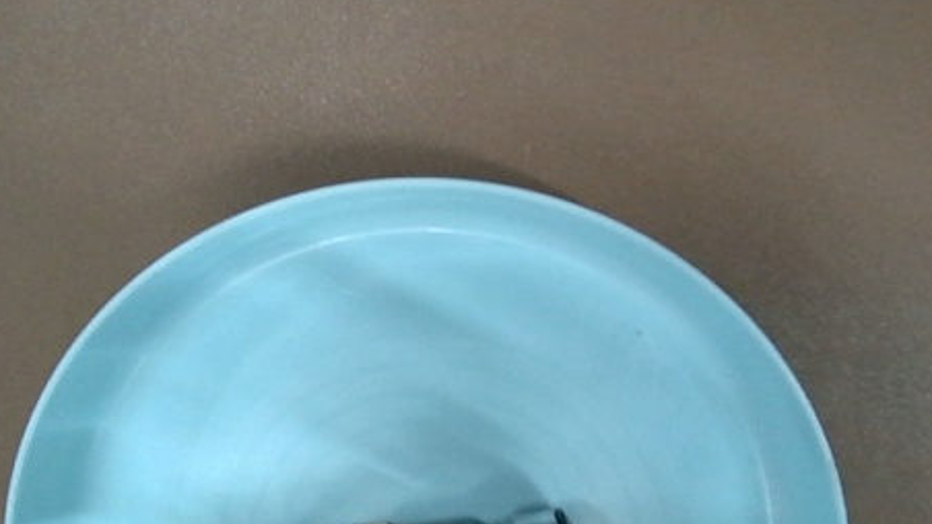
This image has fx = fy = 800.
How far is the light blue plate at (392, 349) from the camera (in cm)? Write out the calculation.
Physical size: about 18.0 cm
Edge pixels: (11, 504), (842, 504)
Size in pixels = 842 - 11 = 831 px
Distance from the camera = focal length * physical size / size in pixels = 800 * 18.0 / 831 = 17.3 cm
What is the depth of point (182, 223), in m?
0.18
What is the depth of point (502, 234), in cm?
16.9
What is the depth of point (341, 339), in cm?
17.8
